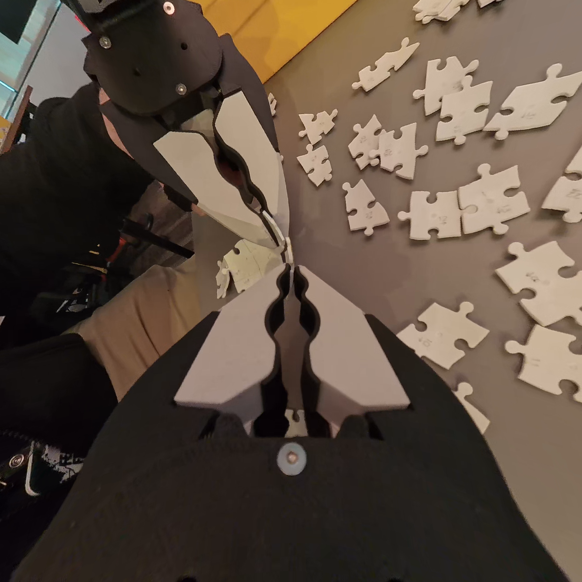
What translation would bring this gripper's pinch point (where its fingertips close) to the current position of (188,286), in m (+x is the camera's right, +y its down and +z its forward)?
(-0.145, 0.009, 0.191)

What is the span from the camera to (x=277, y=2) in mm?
216

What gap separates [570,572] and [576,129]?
18.5cm

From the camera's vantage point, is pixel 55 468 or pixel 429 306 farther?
pixel 55 468

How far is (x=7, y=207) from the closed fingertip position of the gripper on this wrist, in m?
0.275

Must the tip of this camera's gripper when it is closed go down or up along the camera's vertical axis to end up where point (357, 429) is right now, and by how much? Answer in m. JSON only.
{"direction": "down", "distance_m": 0.048}

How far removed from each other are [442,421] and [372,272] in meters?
0.104

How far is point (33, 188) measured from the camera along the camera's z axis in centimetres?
21.7

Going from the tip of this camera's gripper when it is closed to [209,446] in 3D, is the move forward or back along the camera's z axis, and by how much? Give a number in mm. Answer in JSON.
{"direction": "back", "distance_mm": 101}

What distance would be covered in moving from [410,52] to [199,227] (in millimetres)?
236

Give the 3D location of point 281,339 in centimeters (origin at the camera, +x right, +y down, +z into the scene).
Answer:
(-0.7, 3.5, 17.7)

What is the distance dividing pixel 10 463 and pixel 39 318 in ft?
5.626

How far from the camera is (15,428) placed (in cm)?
19.2

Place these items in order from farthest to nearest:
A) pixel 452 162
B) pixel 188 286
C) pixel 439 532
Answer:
pixel 188 286 > pixel 452 162 > pixel 439 532

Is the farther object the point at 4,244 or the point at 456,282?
the point at 4,244

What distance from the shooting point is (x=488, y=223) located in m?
0.125

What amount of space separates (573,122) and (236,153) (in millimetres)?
175

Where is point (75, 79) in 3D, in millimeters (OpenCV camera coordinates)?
(-2605, -2554, 2945)

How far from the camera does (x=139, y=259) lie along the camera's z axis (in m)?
1.781

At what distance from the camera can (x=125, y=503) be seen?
43 millimetres

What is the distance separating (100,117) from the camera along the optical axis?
195mm

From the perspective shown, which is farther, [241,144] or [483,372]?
[241,144]

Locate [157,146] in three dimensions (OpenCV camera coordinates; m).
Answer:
(-0.079, -0.085, 0.144)

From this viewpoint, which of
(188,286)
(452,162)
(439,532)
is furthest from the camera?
(188,286)

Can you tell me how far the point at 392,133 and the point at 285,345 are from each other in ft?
0.535

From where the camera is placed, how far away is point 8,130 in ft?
5.913

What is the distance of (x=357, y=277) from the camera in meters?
0.159
